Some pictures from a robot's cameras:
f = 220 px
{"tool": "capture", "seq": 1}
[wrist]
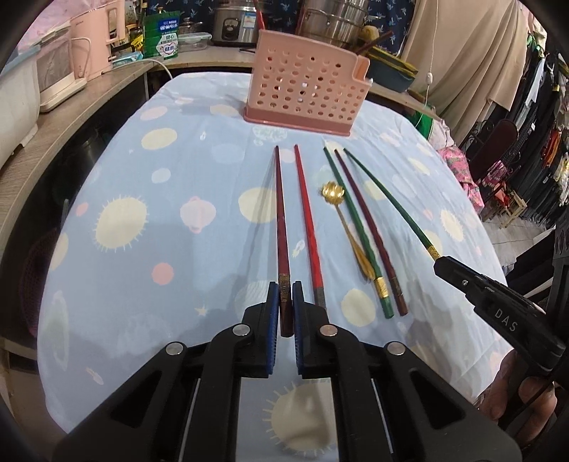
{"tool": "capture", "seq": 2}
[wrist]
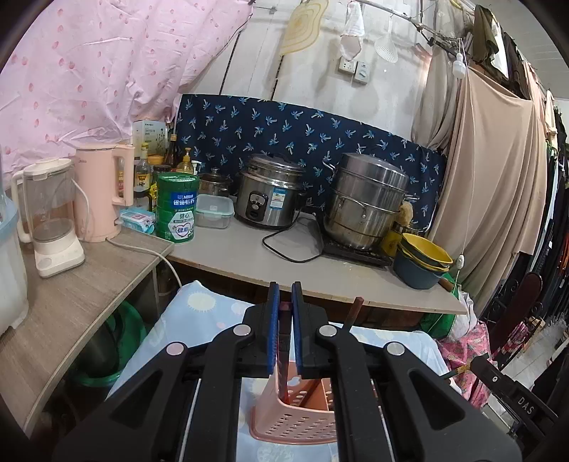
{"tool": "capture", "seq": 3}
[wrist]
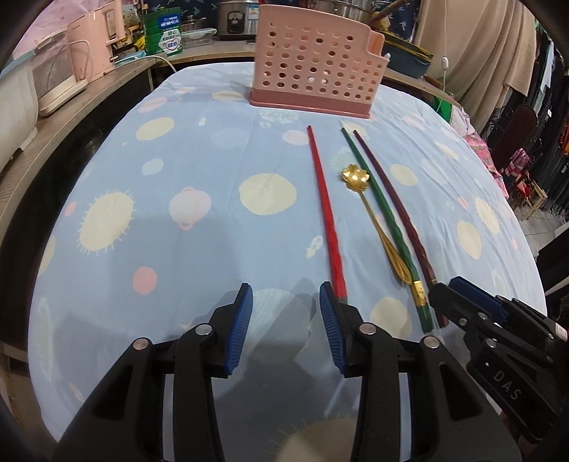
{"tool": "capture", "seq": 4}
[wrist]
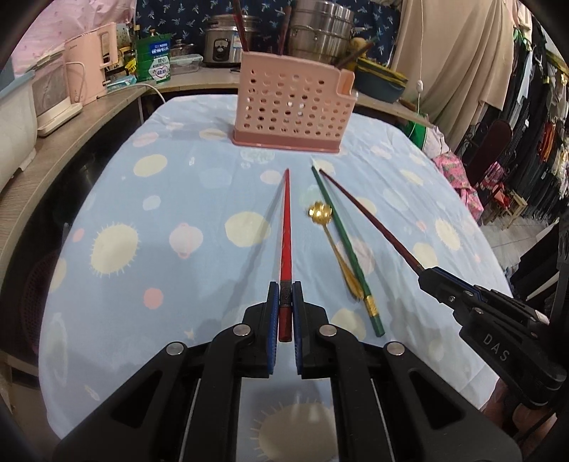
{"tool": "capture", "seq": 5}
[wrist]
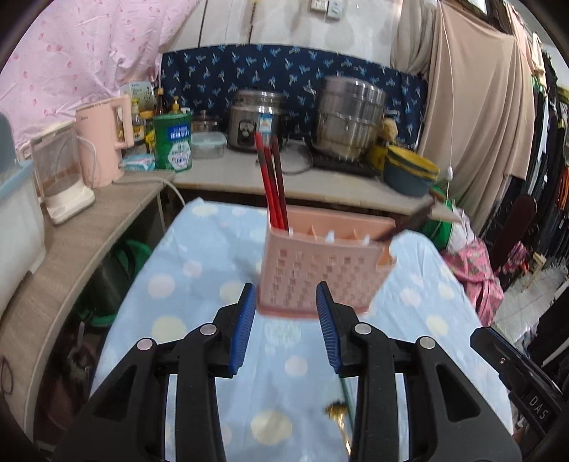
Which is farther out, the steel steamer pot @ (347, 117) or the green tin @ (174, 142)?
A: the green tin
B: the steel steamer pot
B
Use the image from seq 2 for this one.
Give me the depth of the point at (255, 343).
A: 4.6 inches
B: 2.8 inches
B
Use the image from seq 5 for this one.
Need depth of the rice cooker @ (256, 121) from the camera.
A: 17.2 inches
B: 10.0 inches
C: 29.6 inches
C
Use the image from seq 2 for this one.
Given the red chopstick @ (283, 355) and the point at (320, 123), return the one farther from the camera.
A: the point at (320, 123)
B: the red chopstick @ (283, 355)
A
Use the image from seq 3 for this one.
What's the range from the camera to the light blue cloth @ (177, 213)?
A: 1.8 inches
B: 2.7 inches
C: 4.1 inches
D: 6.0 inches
D
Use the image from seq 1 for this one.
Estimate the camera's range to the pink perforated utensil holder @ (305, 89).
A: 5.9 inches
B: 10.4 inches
B
